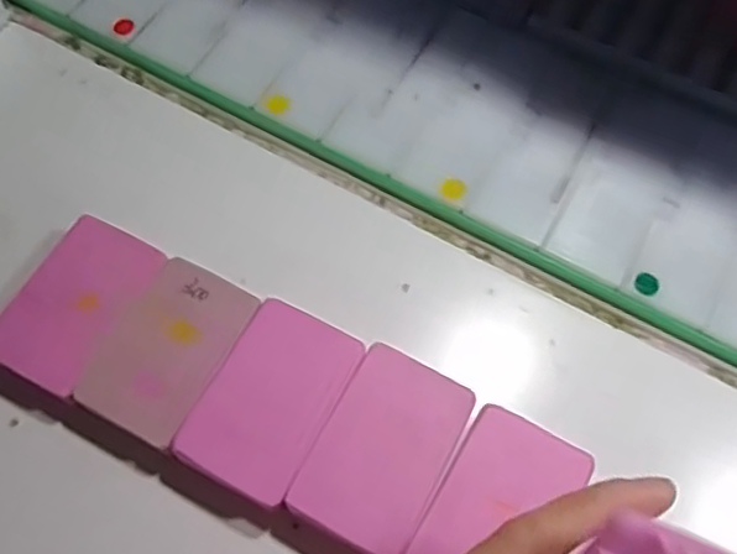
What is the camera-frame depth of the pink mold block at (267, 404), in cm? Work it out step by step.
Edge pixels: (312, 316), (219, 482)
Physical size across the line of sight ≈ 7.6 cm
Apparent size = √((312 - 219)² + (482 - 316)²) = 190 px
Focal length ≈ 740 px
Distance = focal length · physical size / apparent size = 740 · 7.6 / 190 = 29.6 cm
